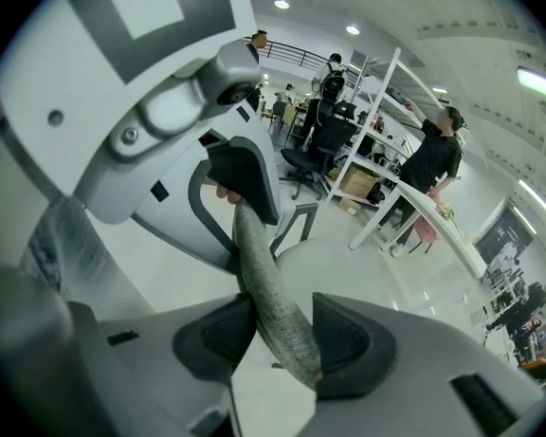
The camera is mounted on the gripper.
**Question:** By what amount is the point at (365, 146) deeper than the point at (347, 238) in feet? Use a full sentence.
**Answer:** From the viewpoint, the point at (365, 146) is farther than the point at (347, 238) by approximately 4.9 feet.

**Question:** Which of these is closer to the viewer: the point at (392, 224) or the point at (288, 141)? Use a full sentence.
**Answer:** Of the point at (392, 224) and the point at (288, 141), the one in front from the camera's view is the point at (392, 224).

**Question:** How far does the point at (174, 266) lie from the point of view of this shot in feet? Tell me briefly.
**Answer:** The point at (174, 266) sits 2.8 feet from the camera.

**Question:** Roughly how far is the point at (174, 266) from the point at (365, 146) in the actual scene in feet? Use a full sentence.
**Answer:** Going straight from the point at (174, 266) to the point at (365, 146) covers 13.6 feet.

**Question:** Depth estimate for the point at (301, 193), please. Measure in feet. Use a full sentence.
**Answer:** From the viewpoint of this photo, the point at (301, 193) is 6.0 feet away.

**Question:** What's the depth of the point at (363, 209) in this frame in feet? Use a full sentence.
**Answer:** The estimated depth of the point at (363, 209) from the camera is 6.4 feet.

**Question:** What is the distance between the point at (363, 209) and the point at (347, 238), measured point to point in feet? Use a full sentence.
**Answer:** As the crow flies, the point at (363, 209) to the point at (347, 238) is 2.9 feet.

